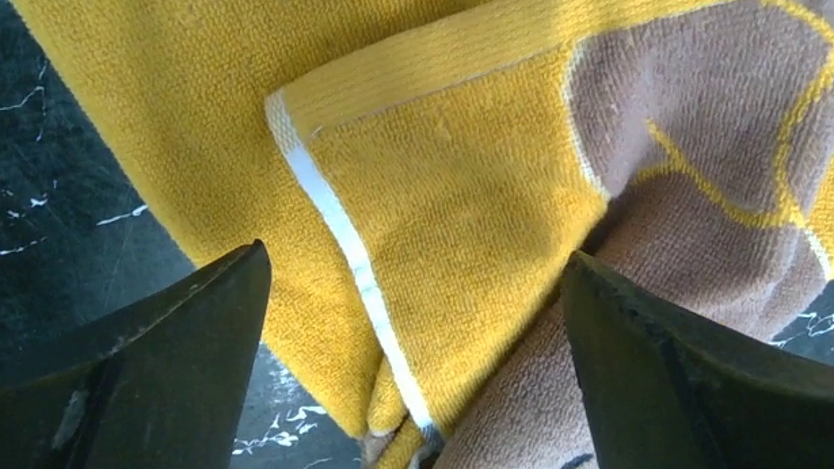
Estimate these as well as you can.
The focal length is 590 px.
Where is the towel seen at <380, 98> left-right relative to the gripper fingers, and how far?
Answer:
left: 0.7 centimetres
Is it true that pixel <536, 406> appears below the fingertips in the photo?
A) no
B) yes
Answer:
B)
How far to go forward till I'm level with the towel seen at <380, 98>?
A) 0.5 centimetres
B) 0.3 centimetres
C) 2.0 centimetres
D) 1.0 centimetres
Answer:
C)
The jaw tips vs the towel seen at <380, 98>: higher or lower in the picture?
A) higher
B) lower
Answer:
B)
